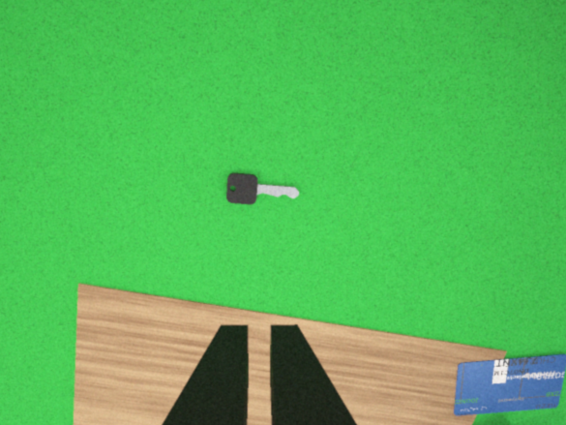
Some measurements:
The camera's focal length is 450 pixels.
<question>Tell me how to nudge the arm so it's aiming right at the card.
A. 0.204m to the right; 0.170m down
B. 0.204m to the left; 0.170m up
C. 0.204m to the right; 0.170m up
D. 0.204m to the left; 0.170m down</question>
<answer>A. 0.204m to the right; 0.170m down</answer>
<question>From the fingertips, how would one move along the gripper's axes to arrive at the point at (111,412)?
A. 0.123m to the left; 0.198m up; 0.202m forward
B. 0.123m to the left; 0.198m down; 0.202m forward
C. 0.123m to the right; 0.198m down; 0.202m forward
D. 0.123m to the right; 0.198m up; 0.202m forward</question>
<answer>B. 0.123m to the left; 0.198m down; 0.202m forward</answer>
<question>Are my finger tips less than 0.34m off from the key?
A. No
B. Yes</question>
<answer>B. Yes</answer>
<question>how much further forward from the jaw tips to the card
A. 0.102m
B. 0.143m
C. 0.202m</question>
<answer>C. 0.202m</answer>
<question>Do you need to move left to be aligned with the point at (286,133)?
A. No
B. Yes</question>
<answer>A. No</answer>
